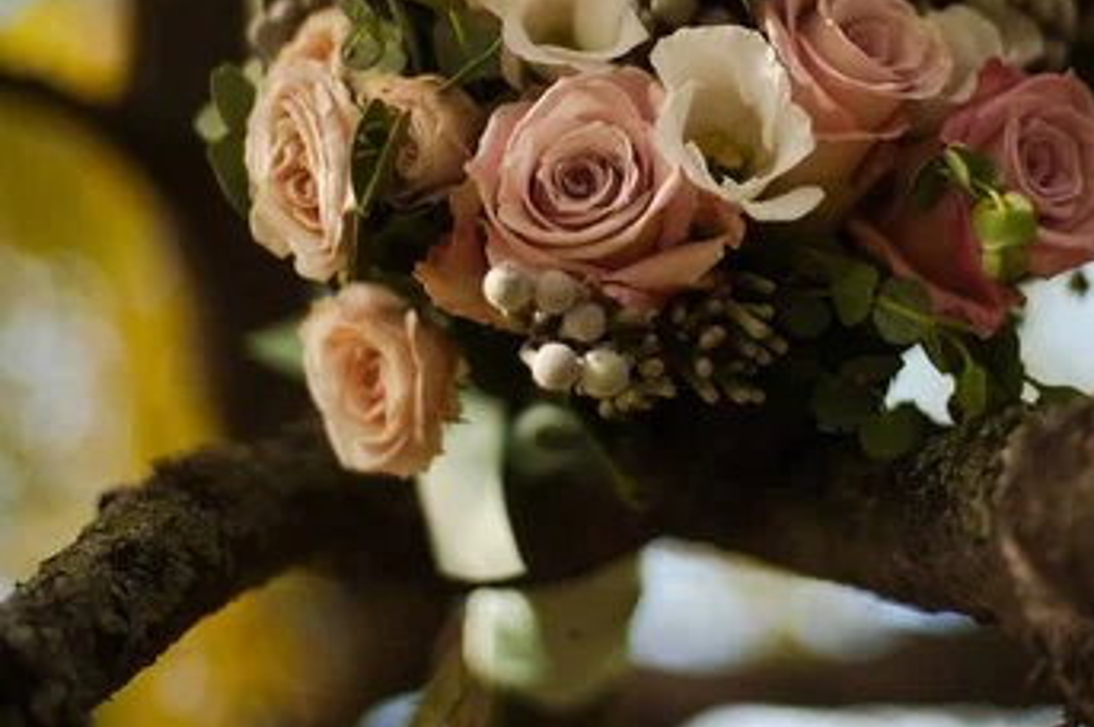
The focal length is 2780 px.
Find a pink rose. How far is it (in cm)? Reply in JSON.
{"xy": [598, 189], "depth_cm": 67.9}
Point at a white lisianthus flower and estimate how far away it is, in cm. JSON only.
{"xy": [735, 119], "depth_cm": 69.2}
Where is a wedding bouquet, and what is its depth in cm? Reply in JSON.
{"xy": [658, 100], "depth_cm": 68.7}
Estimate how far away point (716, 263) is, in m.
0.698
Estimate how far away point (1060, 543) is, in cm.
56.9
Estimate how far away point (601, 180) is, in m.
0.679
